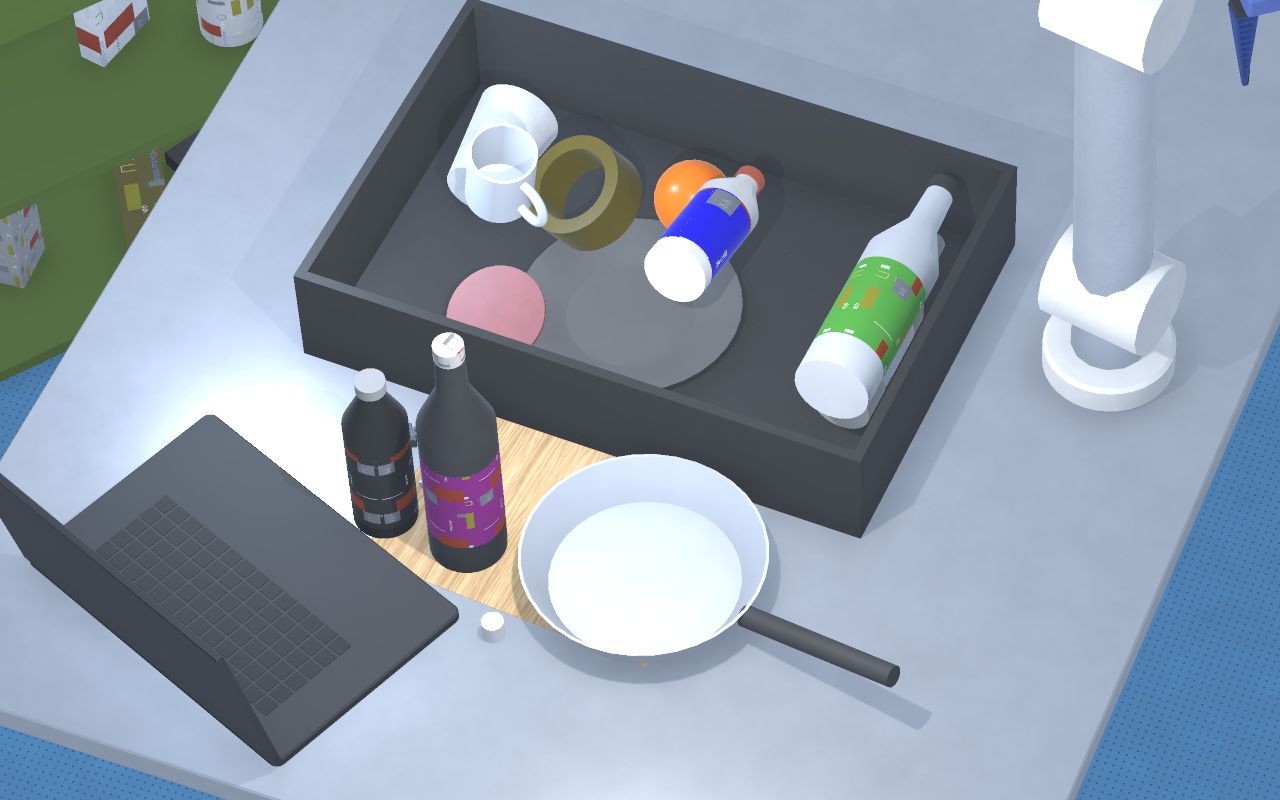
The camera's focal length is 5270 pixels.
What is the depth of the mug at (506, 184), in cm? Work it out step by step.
Physical span ≈ 9.6 cm
Edge pixels: (506, 124), (506, 221)
Span in the image = 221 - 124 = 97 px
Depth = focal length × physical span / span in the image = 5270 × 9.6 / 97 = 521.6 cm
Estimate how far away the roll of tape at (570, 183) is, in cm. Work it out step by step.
Physical span ≈ 11.4 cm
Edge pixels: (540, 160), (628, 226)
Span in the image = √((628 - 540)² + (226 - 160)²) = 110 px
Depth = focal length × physical span / span in the image = 5270 × 11.4 / 110 = 546.2 cm
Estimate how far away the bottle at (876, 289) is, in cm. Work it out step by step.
Physical span ≈ 7.5 cm
Edge pixels: (850, 275), (918, 312)
Span in the image = √((918 - 850)² + (312 - 275)²) = 77 px
Depth = focal length × physical span / span in the image = 5270 × 7.5 / 77 = 513.3 cm
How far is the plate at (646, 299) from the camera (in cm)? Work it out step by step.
Physical span ≈ 22.0 cm
Edge pixels: (533, 262), (736, 329)
Span in the image = √((736 - 533)² + (329 - 262)²) = 214 px
Depth = focal length × physical span / span in the image = 5270 × 22.0 / 214 = 541.8 cm
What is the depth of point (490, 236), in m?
5.322
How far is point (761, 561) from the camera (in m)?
5.012
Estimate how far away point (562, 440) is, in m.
5.159
